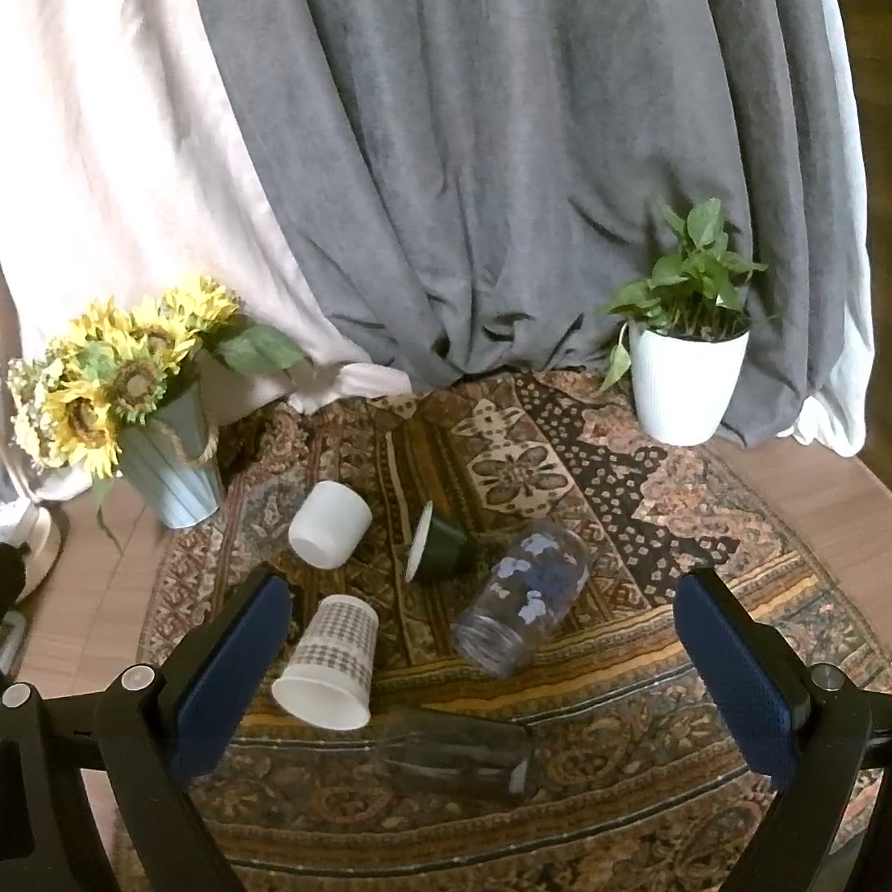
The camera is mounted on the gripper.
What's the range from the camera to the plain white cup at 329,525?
approximately 43.6 centimetres
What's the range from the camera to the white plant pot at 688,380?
approximately 49.6 centimetres
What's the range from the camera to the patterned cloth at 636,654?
approximately 35.4 centimetres
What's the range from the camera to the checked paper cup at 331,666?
approximately 30.5 centimetres
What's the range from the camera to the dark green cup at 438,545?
approximately 40.8 centimetres
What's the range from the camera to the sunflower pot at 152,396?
approximately 36.9 centimetres
